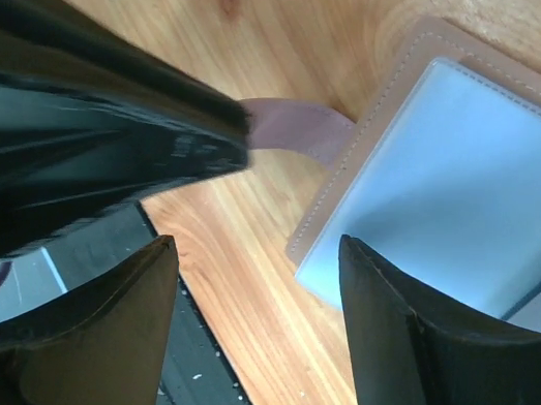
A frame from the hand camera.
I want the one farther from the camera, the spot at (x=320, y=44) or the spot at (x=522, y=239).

The spot at (x=320, y=44).

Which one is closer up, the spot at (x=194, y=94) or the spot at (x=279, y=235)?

The spot at (x=194, y=94).

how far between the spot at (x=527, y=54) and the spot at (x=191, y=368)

9 inches.

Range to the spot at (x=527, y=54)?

5 inches.

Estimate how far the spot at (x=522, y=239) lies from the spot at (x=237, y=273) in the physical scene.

5 inches.

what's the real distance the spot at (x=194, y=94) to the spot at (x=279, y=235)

4 inches.

